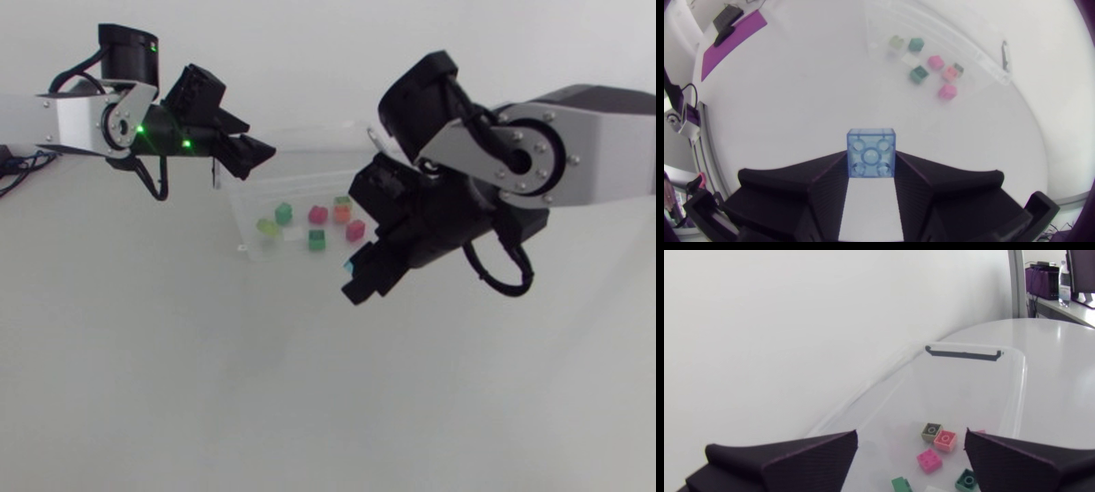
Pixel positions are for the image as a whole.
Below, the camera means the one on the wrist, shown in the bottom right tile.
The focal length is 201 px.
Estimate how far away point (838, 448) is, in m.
0.082
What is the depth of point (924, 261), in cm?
60.2
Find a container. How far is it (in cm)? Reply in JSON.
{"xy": [963, 351], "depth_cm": 29.4}
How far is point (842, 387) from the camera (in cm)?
50.9
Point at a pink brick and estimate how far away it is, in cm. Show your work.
Location: (930, 459)
Edge pixels: (920, 466), (939, 455)
Size in pixels = √((939 - 920)² + (466 - 455)²) = 22 px
True size ≈ 3.5 cm
Distance from the camera = focal length × true size / size in pixels = 201 × 3.5 / 22 = 32.0 cm
